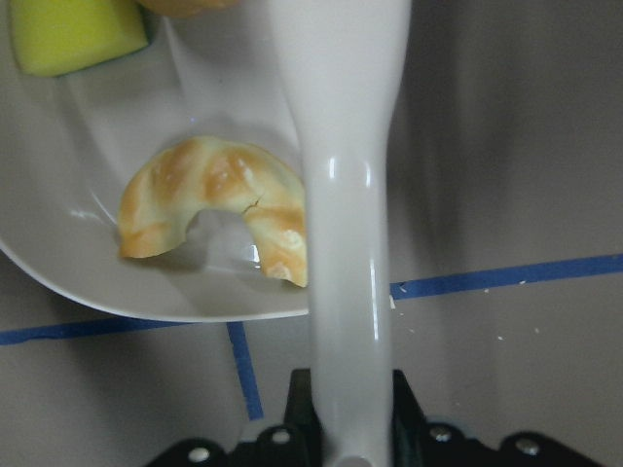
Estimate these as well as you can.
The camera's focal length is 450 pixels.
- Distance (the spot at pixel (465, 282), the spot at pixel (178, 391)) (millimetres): 184
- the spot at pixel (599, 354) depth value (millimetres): 237
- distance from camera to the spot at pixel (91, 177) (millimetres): 249
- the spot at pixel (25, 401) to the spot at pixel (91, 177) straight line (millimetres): 167
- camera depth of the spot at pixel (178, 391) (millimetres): 280
